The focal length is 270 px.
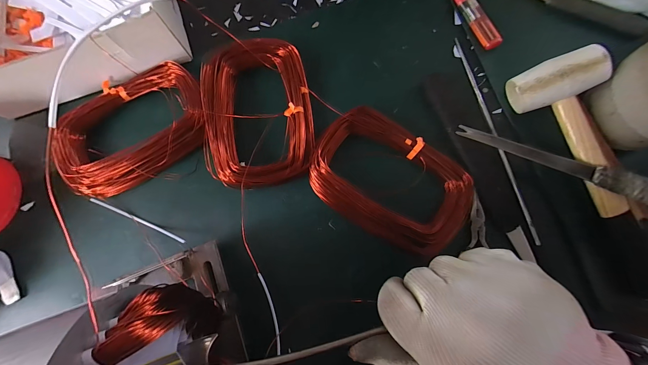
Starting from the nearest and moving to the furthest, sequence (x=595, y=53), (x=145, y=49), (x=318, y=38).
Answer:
1. (x=595, y=53)
2. (x=145, y=49)
3. (x=318, y=38)

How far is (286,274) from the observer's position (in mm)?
311

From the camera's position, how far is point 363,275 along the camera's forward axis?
29.6 centimetres

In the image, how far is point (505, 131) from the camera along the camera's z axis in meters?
0.332

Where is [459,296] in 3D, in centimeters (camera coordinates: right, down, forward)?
(7.8, 6.6, 15.7)

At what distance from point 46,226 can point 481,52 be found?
568 mm

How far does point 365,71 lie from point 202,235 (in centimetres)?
27.8

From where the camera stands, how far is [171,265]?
0.273 meters

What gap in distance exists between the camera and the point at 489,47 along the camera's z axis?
13.13 inches

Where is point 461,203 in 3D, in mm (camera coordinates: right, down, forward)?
(148, 23, 294)

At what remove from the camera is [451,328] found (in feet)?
0.482

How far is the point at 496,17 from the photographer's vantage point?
362 mm

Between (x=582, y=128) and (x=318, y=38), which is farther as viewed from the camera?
(x=318, y=38)

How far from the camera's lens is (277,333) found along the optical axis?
0.839 feet

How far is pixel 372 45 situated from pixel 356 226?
0.232 m

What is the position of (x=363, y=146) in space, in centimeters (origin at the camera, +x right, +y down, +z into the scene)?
(4.5, -4.2, 31.4)

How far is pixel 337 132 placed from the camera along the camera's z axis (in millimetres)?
310

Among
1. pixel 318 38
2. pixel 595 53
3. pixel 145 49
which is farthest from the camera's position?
pixel 318 38

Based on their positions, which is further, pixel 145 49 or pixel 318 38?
pixel 318 38

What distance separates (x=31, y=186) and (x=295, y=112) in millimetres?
331

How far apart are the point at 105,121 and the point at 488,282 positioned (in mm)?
434

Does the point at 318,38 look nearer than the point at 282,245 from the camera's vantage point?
No

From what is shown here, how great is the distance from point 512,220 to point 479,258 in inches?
6.81
